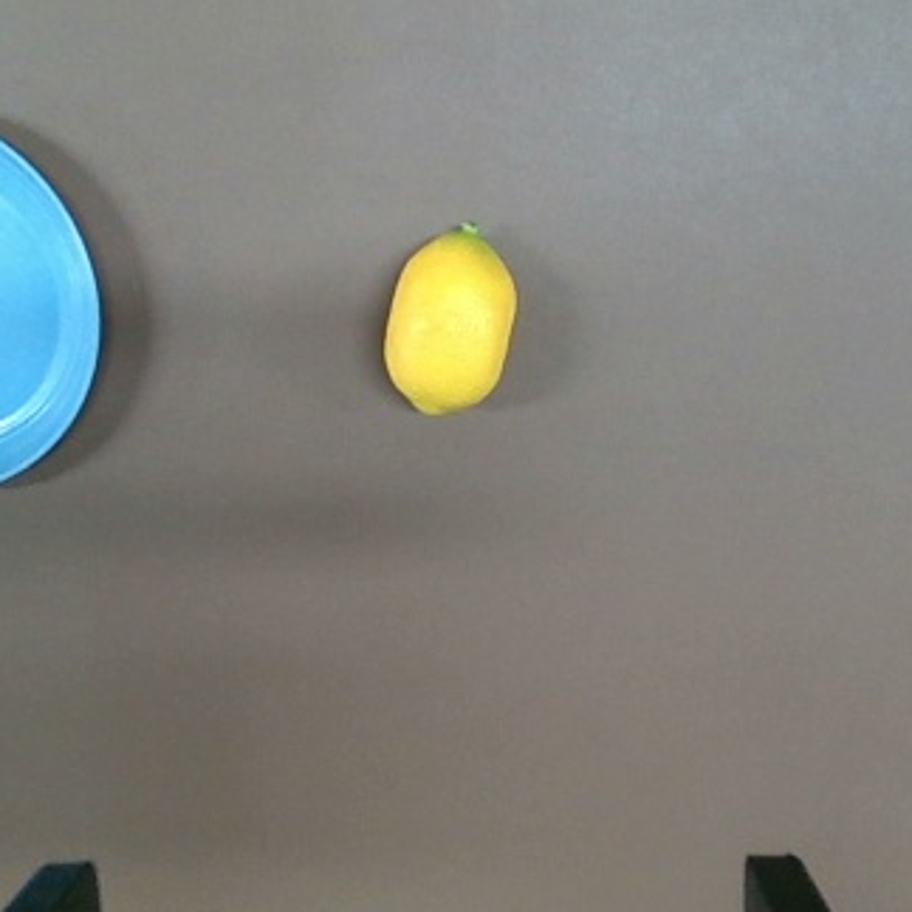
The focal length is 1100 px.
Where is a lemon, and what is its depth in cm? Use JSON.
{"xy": [450, 323], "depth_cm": 50.7}
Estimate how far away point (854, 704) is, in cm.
61.9
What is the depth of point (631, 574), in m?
0.604
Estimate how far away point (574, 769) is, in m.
0.637
